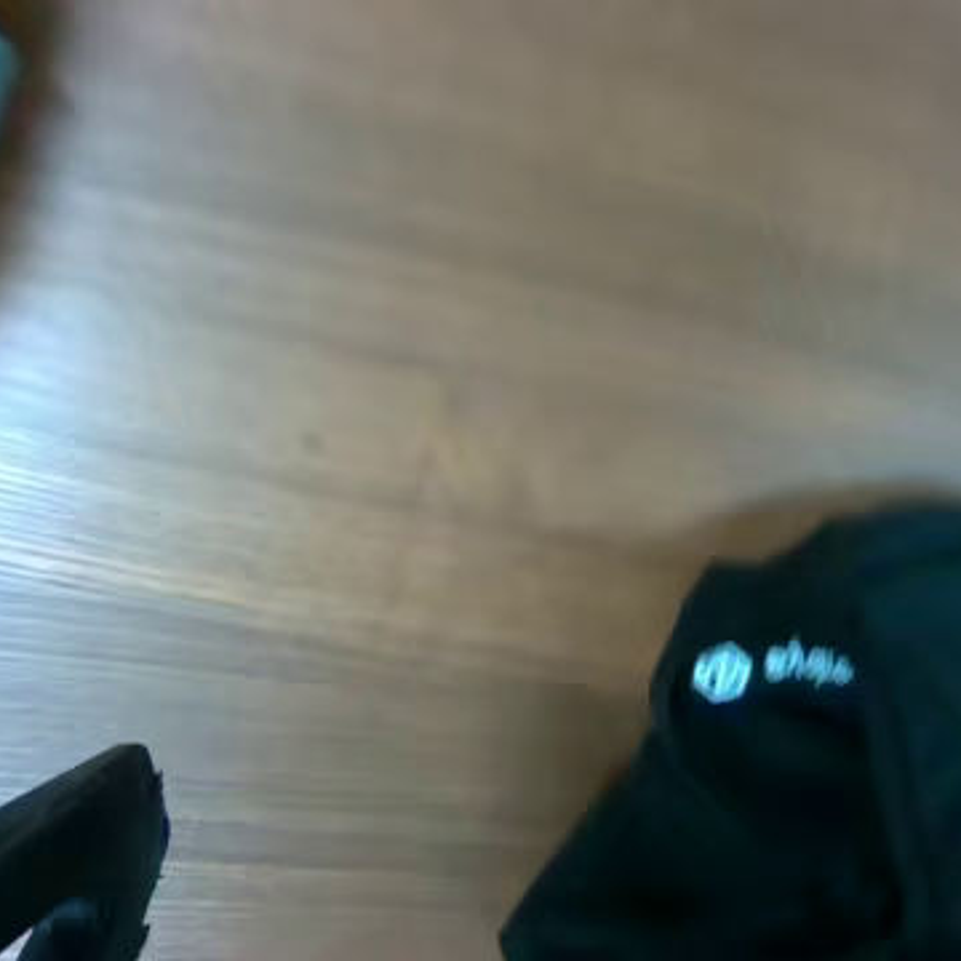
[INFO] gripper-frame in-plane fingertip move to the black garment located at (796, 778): Right 0.082 meters, down 0.181 meters.
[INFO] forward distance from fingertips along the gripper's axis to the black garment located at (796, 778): 0.183 meters.
